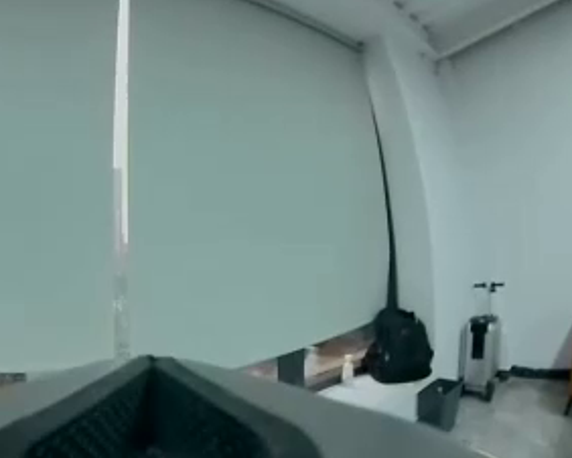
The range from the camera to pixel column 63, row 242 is 2.5 ft.
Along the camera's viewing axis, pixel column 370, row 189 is 6.6 ft out.
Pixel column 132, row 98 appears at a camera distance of 3.2 ft.
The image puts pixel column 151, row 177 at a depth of 3.3 ft.
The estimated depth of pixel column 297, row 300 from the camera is 4.8 ft.
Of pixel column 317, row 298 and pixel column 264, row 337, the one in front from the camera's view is pixel column 264, row 337.
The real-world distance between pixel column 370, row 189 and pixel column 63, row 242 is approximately 5.7 ft.
